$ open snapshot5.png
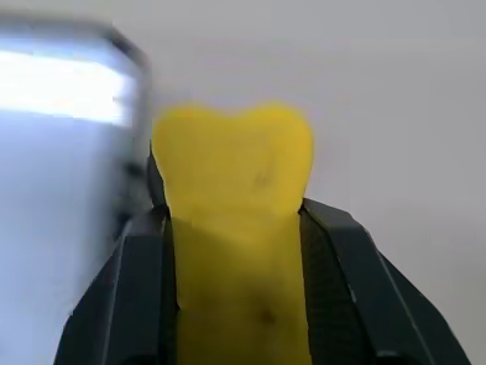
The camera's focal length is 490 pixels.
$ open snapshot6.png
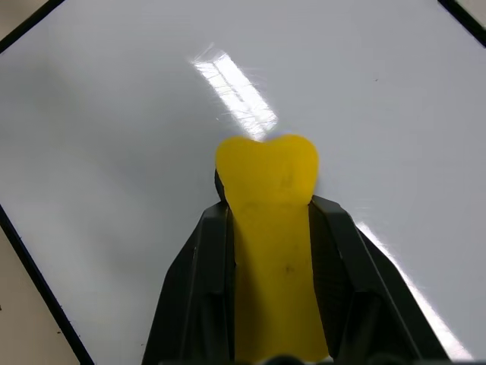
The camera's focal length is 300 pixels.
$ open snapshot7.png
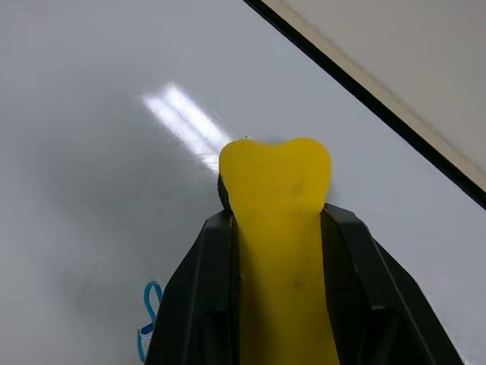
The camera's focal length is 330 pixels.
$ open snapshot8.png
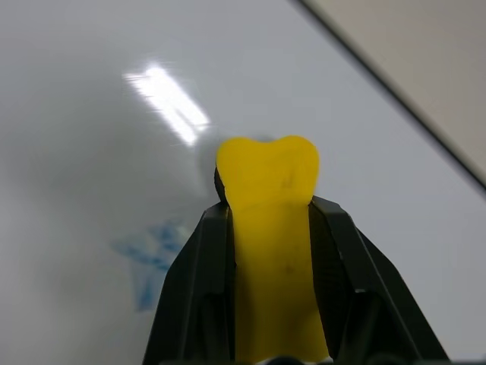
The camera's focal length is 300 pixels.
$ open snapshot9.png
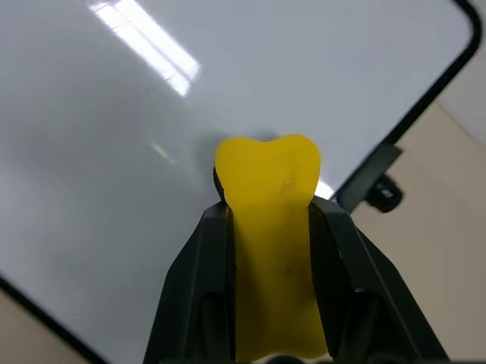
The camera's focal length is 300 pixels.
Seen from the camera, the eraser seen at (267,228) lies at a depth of 9.1 centimeters.
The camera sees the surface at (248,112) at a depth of 12.2 centimeters.
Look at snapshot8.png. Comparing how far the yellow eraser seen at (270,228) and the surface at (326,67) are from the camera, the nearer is the yellow eraser seen at (270,228).
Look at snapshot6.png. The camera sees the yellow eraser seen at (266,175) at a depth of 9.5 centimeters.
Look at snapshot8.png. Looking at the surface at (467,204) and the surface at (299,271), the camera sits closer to the surface at (299,271).
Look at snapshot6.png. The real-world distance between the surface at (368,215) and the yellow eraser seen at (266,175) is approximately 5.2 centimeters.
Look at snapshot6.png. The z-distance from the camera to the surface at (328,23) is 13.2 centimeters.
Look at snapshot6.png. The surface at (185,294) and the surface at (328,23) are 12.7 centimeters apart.
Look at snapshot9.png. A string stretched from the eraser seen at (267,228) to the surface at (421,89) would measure 9.4 centimeters.
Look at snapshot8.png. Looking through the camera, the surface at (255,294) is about 8.3 centimeters away.
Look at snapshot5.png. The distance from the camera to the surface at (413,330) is 6.8 centimeters.
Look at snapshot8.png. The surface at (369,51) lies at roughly 13.5 centimeters from the camera.
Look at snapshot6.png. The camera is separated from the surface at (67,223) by 13.8 centimeters.
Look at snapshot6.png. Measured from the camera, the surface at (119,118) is 13.9 centimeters away.
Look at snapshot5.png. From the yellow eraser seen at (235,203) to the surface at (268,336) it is 2.5 centimeters.
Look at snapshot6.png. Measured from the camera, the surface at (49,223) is 13.8 centimeters away.
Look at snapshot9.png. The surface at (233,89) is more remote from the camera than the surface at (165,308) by 6.1 centimeters.
